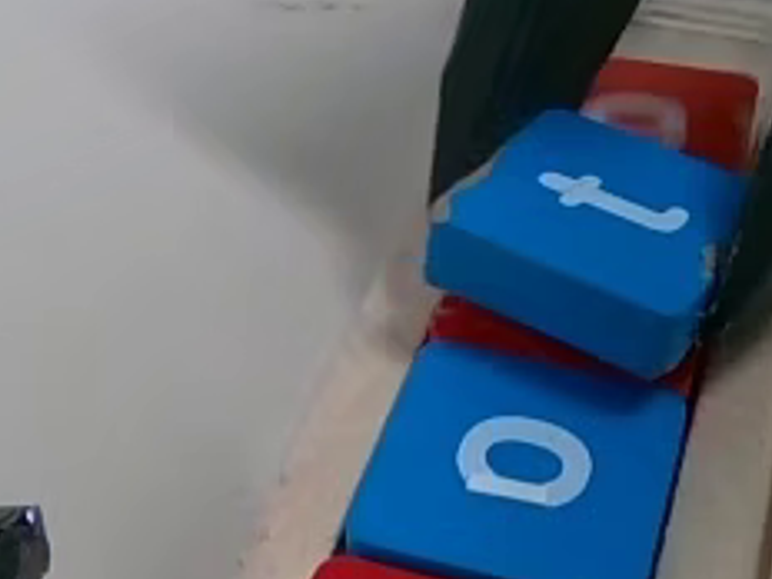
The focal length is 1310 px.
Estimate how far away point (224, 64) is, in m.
0.208
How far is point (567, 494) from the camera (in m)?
0.136
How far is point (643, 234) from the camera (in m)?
0.144
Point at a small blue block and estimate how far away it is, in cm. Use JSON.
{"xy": [597, 234], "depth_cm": 14.4}
